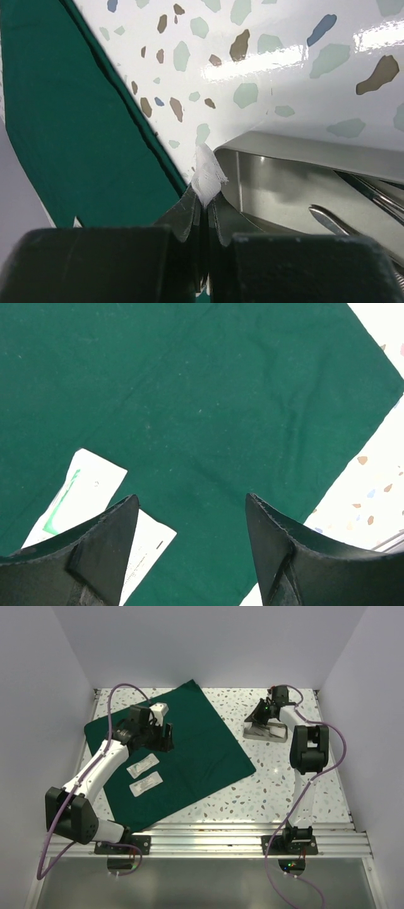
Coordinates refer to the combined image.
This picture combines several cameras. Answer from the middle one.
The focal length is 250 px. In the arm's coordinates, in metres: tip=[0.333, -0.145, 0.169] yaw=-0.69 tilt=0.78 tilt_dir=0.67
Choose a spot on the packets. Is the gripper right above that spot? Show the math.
Packets: at (83, 493)
Where the gripper would land: (172, 466)
Gap right in the image ≈ -0.100 m
Gap up in the image ≈ -0.028 m
Image right, in the arm's axes = (cos(yaw), sin(yaw)) = (cos(-0.69), sin(-0.69)) = (0.771, -0.637)
Image up, in the arm's axes = (-sin(yaw), cos(yaw)) = (0.637, 0.771)
Move = gap right × image right + gap up × image up = -0.100 × (0.771, -0.637) + (-0.028) × (0.637, 0.771) = (-0.095, 0.042) m
New position = tip + move = (0.333, -0.145) + (-0.095, 0.042) = (0.238, -0.103) m
Distance to move = √((-0.095)² + 0.042²) = 0.104 m
Lined up (within 0.02 m)? 0.104 ≥ 0.02, so no
